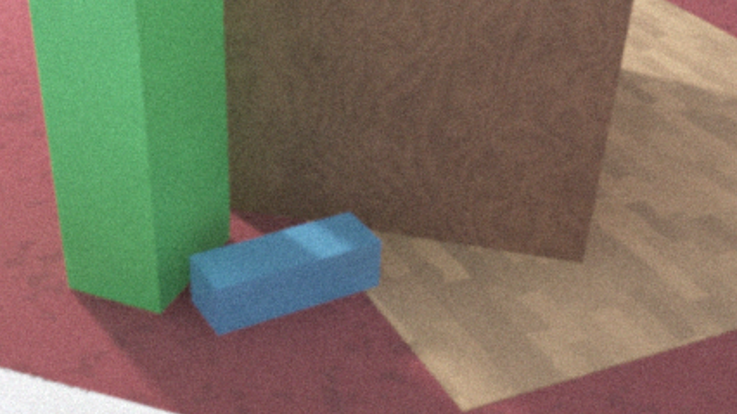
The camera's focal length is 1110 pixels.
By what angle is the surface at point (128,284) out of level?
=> ~90°
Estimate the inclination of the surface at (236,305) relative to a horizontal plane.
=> ~90°
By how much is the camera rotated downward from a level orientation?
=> ~31°
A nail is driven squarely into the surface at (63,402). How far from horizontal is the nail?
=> ~73°
